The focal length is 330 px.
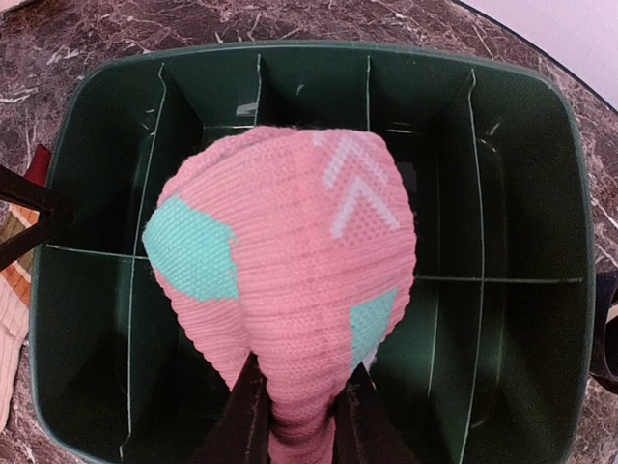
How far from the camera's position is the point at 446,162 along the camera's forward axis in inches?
8.59

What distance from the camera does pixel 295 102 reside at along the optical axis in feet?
0.71

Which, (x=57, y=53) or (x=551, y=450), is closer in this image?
(x=551, y=450)

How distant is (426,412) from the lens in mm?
203

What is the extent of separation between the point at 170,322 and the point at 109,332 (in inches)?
2.21

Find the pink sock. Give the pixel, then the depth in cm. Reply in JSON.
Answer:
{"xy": [289, 243], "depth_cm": 6.5}

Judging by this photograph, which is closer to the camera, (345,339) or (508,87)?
(345,339)

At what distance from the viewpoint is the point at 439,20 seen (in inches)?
10.06

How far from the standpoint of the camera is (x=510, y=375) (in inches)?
7.63

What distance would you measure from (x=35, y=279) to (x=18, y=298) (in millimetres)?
112

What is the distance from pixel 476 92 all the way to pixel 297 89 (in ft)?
0.40

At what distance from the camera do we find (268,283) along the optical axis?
65 mm

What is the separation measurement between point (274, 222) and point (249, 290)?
0.01 metres

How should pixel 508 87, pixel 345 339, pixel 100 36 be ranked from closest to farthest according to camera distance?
pixel 345 339 → pixel 508 87 → pixel 100 36

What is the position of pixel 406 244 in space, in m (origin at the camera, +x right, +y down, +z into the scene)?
(0.025, 0.003, 0.075)

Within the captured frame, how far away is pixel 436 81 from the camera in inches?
7.32

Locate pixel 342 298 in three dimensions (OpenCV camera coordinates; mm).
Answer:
(8, 14, 65)

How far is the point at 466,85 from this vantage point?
7.07 inches
